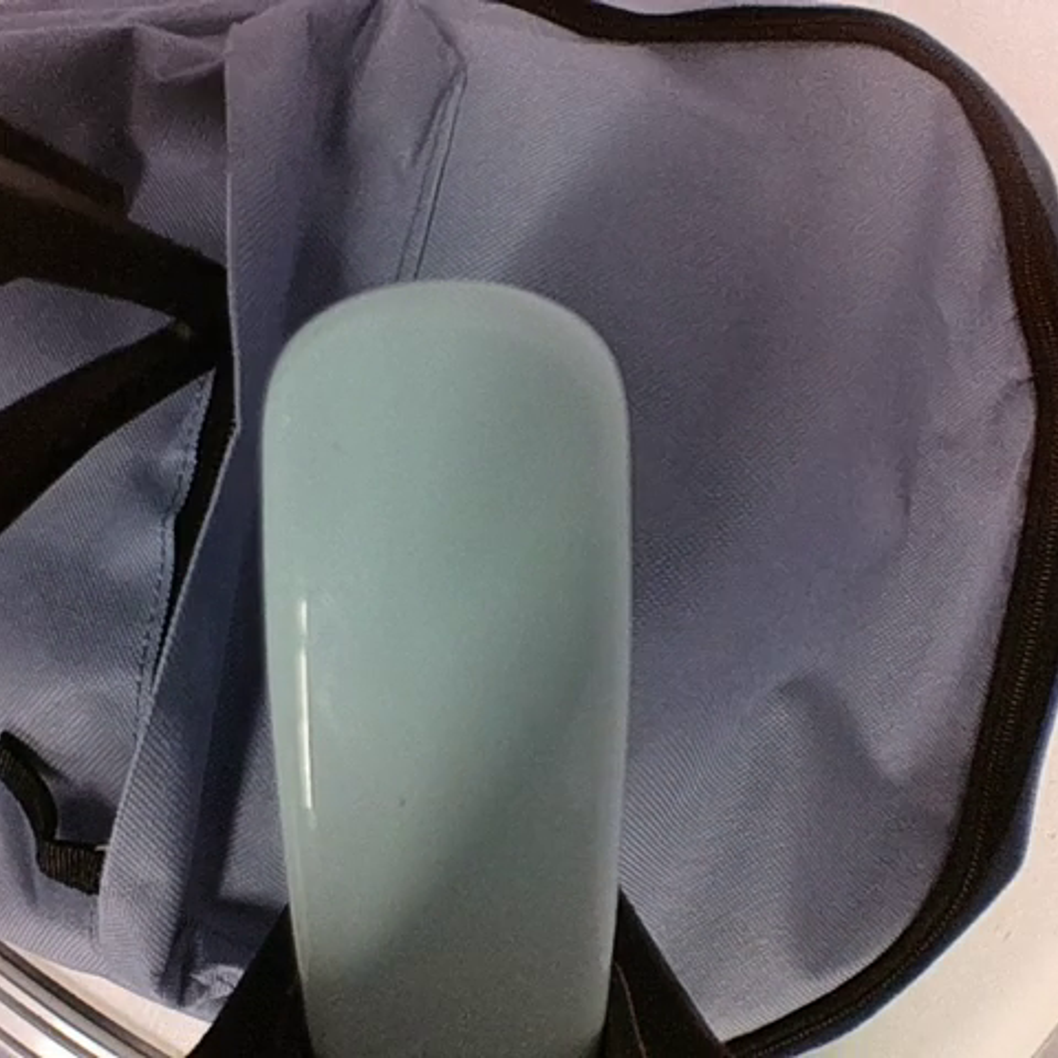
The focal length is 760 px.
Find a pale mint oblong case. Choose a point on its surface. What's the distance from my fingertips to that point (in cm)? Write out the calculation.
Where the fingertips would meet: at (486, 910), depth ≈ 9.4 cm
Pale mint oblong case: at (448, 490), depth ≈ 5.7 cm
Forward = object depth - fingertip depth = 5.7 - 9.4 = -3.7 cm
Right of the fingertips ≈ -0.4 cm
Down from the fingertips ≈ -5.4 cm
Total distance = √(forward² + right² + down²) = √((-3.7)² + (-0.4)² + (-5.4)²) = 6.6 cm
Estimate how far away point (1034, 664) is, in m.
0.148
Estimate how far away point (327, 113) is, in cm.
13.7
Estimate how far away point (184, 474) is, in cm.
14.5
